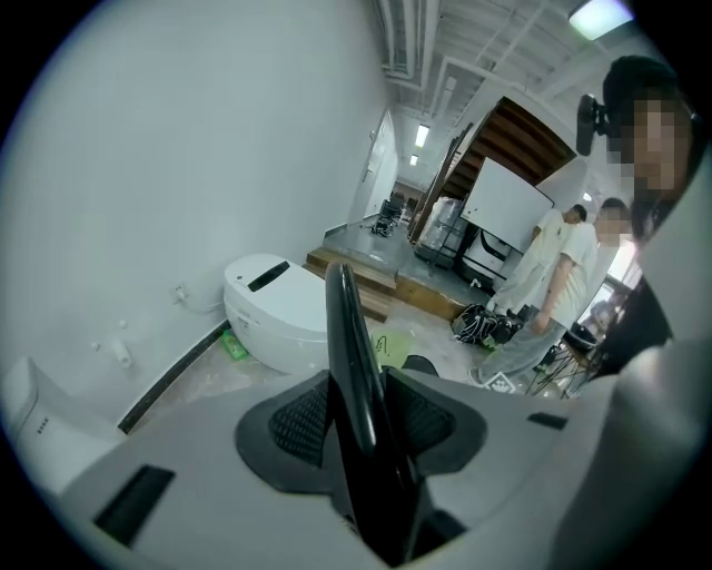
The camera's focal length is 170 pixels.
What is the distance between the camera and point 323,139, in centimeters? Roughly 110.2 cm from the viewpoint.
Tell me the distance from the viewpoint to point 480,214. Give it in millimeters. Approximately 1837 mm.
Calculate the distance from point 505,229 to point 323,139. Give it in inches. Around 97.4 in, point to point.
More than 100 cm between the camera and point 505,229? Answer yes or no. yes
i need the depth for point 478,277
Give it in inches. Estimated at 94.0 in.
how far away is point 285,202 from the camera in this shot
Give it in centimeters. Its depth is about 109.2 cm.
